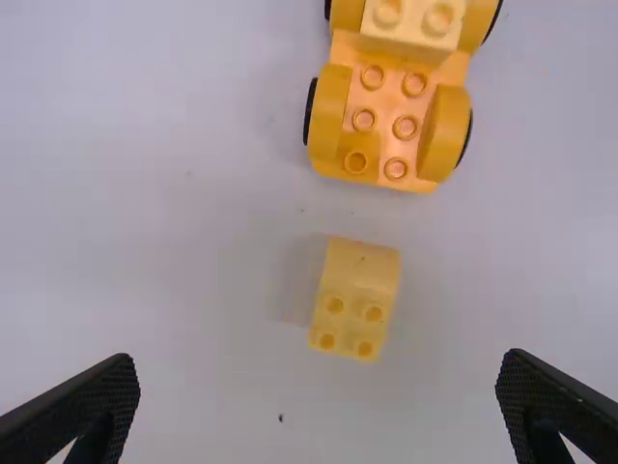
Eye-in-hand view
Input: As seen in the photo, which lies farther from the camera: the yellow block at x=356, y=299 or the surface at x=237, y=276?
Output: the surface at x=237, y=276
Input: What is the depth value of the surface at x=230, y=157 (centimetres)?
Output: 16.5 cm
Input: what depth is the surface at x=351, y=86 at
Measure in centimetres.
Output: 13.4 cm
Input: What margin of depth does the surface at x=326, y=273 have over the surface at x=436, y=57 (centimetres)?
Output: 2.5 cm
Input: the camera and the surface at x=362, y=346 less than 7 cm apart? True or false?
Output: false
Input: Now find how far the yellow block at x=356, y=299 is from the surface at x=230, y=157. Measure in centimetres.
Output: 8.2 cm
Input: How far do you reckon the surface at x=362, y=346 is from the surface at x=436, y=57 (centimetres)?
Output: 11.3 cm
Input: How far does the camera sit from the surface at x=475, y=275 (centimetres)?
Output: 17.0 cm
